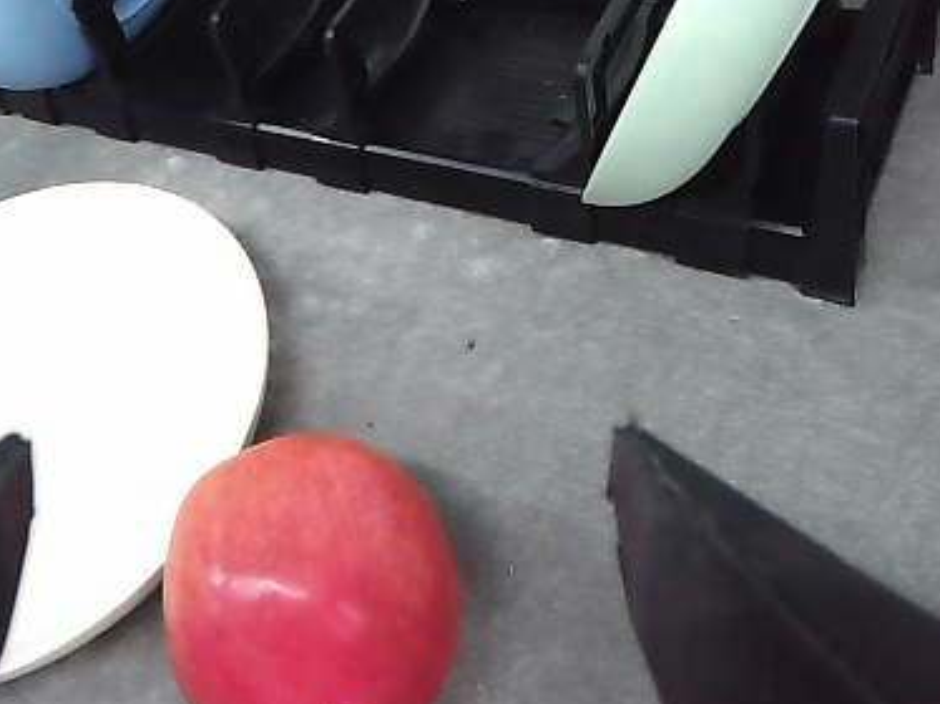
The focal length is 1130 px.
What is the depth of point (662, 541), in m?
0.107
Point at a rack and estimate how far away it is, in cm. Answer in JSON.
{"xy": [400, 71], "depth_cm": 45.0}
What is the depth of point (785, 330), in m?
0.346
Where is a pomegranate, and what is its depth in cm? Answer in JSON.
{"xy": [310, 574], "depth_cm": 26.8}
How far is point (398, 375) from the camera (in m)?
0.379
